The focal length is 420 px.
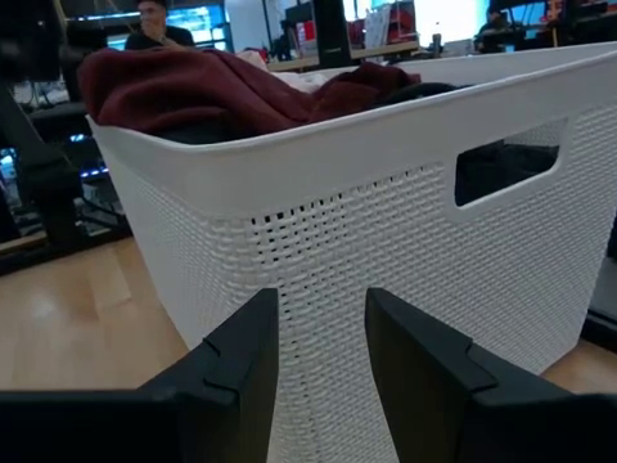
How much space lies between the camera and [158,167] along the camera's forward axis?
0.593 feet

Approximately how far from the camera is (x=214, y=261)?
0.169 m

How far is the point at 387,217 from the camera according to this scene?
0.174 m

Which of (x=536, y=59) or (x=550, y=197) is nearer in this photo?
(x=550, y=197)

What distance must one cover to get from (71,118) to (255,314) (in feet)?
3.410

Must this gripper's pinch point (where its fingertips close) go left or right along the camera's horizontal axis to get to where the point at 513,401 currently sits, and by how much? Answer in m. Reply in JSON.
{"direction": "right", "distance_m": 0.023}

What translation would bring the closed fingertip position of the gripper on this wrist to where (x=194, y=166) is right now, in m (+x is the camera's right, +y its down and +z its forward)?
(-0.042, -0.042, 0.033)

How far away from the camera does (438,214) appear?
18.9 centimetres

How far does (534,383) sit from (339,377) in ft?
0.447

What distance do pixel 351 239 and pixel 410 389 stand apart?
0.313 ft

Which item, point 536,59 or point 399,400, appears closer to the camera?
point 399,400

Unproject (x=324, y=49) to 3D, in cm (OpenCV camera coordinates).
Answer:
(6.1, -72.7, 167.3)

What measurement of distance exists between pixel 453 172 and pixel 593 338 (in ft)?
0.845

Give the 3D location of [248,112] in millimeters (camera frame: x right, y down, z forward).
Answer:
(-35, -68, 239)

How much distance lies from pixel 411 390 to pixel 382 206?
4.00 inches

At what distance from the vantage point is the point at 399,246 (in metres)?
0.185

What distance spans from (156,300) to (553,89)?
0.447 meters

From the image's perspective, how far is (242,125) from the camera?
0.783 ft

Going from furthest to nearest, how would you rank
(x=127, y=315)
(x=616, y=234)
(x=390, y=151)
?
(x=616, y=234), (x=127, y=315), (x=390, y=151)

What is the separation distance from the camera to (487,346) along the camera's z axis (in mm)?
251

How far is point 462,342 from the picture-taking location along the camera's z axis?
7.6cm

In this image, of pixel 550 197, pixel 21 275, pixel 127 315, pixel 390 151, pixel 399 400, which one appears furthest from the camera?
pixel 21 275

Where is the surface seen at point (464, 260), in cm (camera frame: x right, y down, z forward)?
(7.6, 1.4, 20.9)

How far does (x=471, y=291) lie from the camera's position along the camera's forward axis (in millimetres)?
220

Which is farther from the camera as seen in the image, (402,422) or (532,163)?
(532,163)

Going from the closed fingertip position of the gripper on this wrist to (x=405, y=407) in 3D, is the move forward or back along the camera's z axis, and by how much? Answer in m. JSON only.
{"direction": "back", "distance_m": 0.029}

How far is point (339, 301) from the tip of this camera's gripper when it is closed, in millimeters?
72
